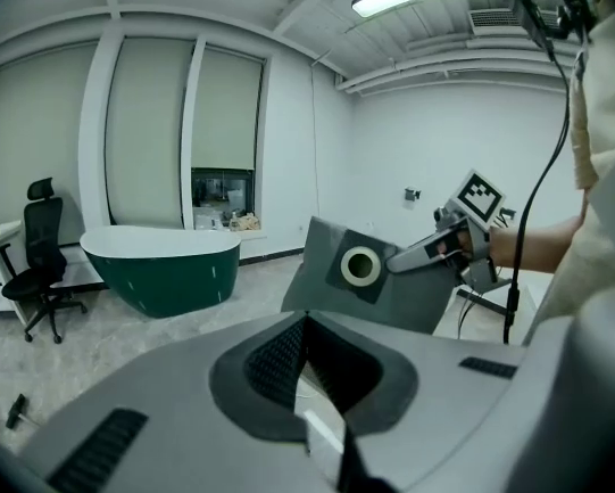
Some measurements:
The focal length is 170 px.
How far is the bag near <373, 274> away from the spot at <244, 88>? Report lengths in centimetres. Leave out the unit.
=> 230.1
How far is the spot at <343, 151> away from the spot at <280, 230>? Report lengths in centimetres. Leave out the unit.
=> 153.5
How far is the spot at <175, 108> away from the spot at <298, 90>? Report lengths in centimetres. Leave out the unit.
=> 143.7
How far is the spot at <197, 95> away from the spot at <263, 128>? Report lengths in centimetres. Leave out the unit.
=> 80.3
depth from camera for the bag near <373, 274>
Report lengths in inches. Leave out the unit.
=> 10.0
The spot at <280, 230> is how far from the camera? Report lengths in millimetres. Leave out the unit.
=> 2202
